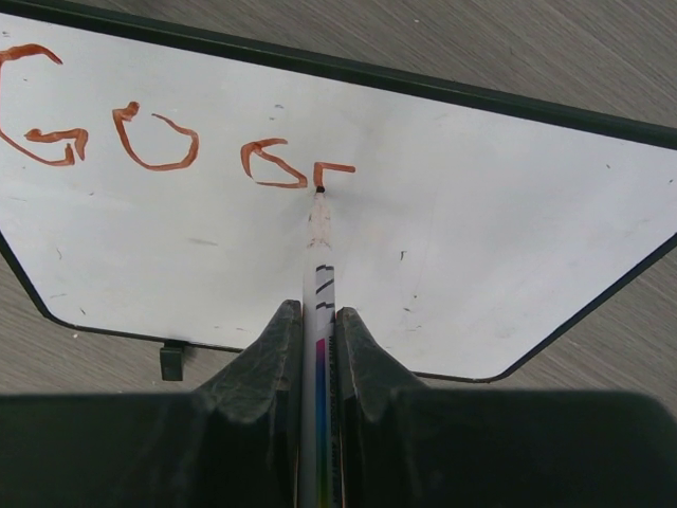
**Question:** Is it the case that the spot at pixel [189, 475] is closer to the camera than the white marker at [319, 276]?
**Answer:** Yes

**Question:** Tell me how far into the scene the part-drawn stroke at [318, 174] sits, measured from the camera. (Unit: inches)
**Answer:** About 6.7 inches

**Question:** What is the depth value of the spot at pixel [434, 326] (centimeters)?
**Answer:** About 25.6 centimeters

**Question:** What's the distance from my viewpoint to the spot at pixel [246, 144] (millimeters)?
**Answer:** About 162 millimeters

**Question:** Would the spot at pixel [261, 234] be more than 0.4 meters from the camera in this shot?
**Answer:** No

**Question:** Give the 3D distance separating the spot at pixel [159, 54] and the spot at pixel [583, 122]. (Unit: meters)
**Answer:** About 0.135 meters

